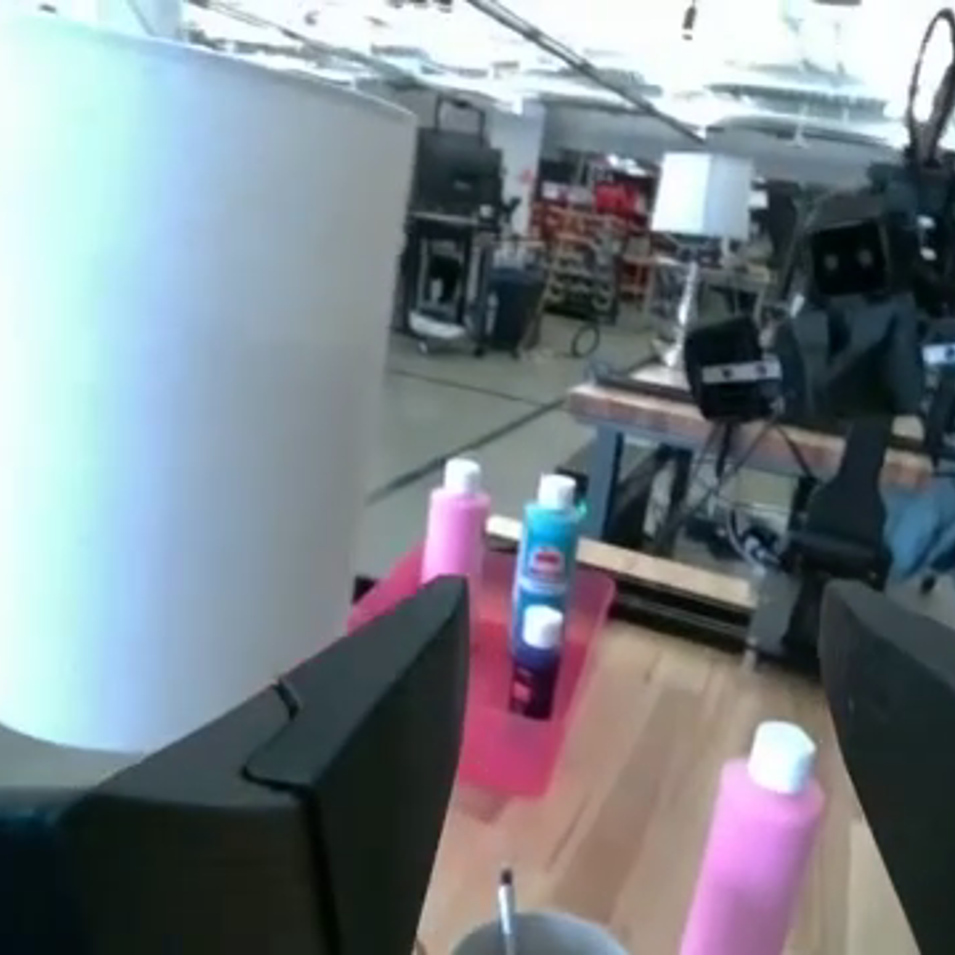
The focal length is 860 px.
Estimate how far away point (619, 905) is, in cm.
50.4
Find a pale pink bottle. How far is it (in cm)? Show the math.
Pixel: (767, 810)
Edges: (710, 832), (811, 856)
Span in the image = sqrt((811 - 710)**2 + (856 - 832)**2) = 104 px
Actual span ~ 4.7 cm
Depth = focal length * actual span / span in the image = 860 * 4.7 / 104 = 38.9 cm
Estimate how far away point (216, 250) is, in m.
0.273
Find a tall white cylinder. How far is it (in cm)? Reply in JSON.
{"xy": [179, 229], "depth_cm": 26.7}
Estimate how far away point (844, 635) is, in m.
0.097
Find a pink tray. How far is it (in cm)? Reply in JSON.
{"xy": [508, 754], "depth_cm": 57.1}
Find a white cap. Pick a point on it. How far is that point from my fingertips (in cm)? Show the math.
Where the fingertips would meet: at (649, 635), depth ~ 11.0 cm
White cap: at (781, 757), depth ~ 39.7 cm
Ahead = object depth - fingertip depth = 39.7 - 11.0 = 28.7 cm
Right of the fingertips ~ 8.8 cm
Down from the fingertips ~ 10.7 cm
Distance = sqrt(ahead**2 + right**2 + down**2) = sqrt(28.7**2 + 8.8**2 + 10.7**2) = 31.9 cm
